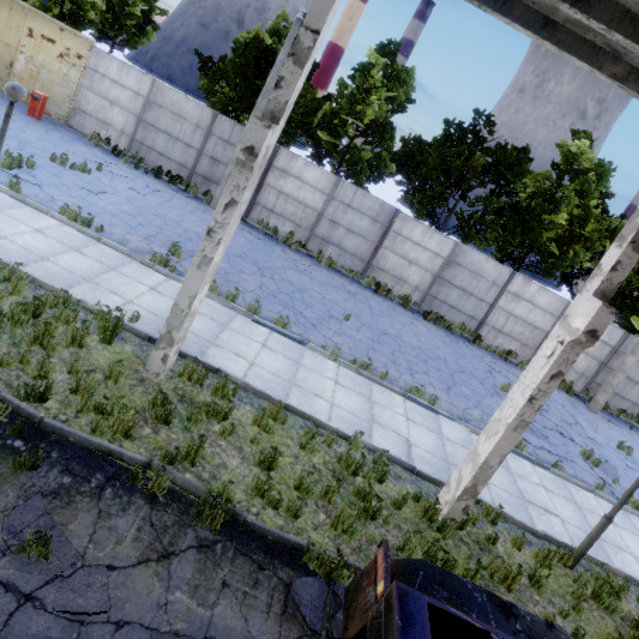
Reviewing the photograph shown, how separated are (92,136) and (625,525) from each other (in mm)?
23800

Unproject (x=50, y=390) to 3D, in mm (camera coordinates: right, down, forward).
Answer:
(-3746, 938, 6714)

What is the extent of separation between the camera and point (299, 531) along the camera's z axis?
7001 mm

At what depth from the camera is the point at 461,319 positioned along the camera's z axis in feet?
69.5

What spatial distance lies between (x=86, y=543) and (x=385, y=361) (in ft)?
32.0

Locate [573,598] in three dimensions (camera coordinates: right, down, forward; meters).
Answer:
(4.63, 5.00, 8.55)

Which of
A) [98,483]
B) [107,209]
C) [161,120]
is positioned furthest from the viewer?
[161,120]

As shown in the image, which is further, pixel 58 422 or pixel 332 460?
pixel 332 460

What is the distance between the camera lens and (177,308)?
25.5 ft

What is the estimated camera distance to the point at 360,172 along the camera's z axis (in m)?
22.2

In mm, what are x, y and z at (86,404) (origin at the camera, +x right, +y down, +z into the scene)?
(-3326, 1169, 6901)

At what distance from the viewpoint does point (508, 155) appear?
65.2 feet

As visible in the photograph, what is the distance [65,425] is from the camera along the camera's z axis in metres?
6.69

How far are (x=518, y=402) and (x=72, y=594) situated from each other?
665 centimetres

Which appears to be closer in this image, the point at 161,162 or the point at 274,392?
the point at 274,392

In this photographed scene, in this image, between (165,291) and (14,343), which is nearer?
(14,343)

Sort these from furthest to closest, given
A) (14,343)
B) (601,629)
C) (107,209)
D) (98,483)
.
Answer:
1. (107,209)
2. (601,629)
3. (14,343)
4. (98,483)

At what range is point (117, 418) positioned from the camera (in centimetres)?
701

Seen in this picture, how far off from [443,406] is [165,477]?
28.7ft

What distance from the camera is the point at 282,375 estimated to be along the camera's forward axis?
10479mm

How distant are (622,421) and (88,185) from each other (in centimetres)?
2474

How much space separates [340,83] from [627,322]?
20.8 metres

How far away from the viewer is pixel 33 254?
9981mm
